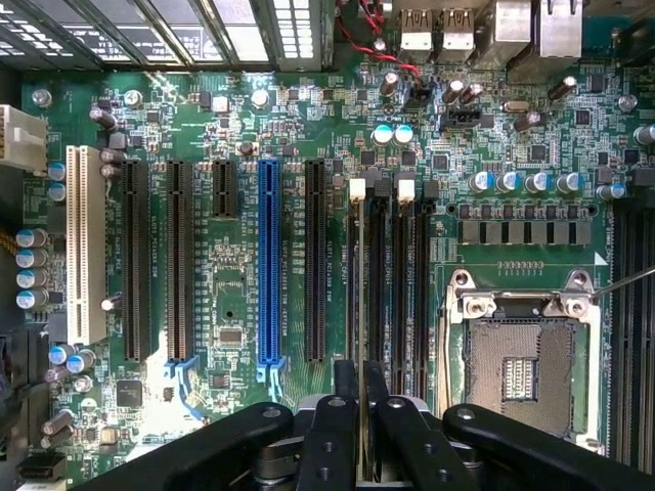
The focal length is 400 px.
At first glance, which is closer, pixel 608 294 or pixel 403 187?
pixel 403 187

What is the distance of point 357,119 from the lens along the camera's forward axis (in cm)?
18.6

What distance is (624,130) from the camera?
0.612 ft

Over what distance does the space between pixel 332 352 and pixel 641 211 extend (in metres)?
0.153

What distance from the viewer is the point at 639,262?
185 millimetres

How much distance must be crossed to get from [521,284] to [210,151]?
157 millimetres

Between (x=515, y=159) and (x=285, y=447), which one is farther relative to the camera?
(x=515, y=159)

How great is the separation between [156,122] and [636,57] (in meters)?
0.219

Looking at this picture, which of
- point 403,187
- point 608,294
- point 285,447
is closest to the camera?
point 285,447

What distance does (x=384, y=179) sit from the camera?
168 mm

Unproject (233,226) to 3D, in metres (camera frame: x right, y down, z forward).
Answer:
(-0.043, -0.011, 0.187)

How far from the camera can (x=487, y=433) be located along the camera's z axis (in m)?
0.093

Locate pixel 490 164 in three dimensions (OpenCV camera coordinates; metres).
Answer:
(0.076, -0.040, 0.186)

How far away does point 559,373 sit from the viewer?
0.187 meters

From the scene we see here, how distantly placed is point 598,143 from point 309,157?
0.443 ft

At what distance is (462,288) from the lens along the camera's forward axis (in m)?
0.186

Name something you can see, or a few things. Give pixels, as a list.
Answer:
- ram (360,307)

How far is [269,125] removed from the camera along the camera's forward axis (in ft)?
0.609
